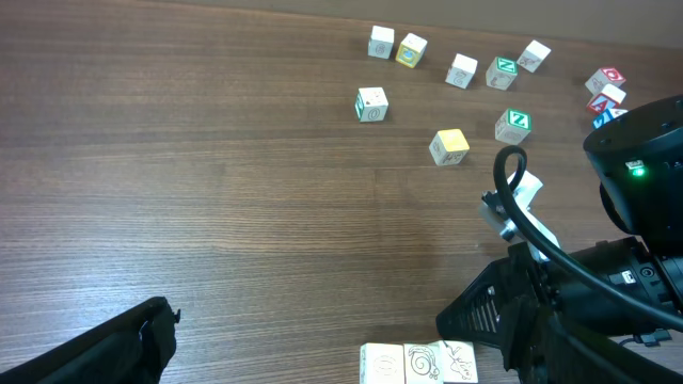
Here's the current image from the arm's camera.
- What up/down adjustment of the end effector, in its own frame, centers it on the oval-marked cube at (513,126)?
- Shift 4.1 centimeters down.
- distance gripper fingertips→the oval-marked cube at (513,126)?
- About 40.8 centimeters from the oval-marked cube at (513,126).
